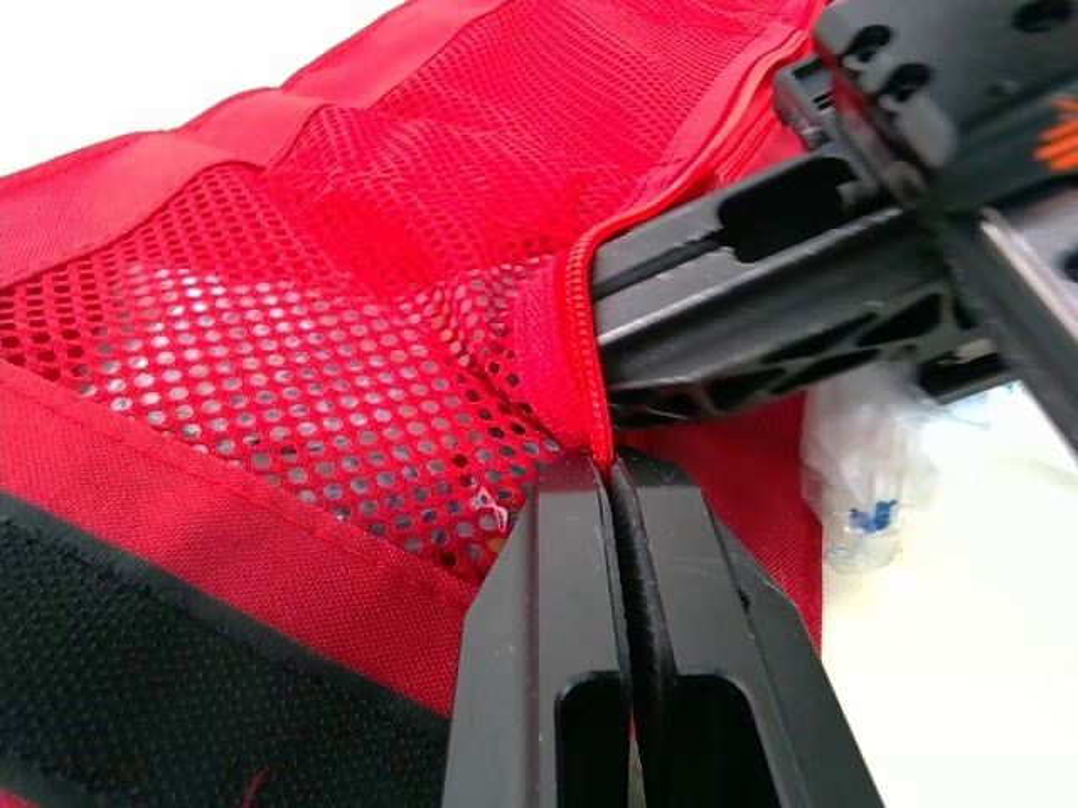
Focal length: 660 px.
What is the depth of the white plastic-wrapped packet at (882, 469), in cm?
12.8
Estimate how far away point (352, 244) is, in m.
0.14
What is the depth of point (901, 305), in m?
0.09
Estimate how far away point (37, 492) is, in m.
0.09
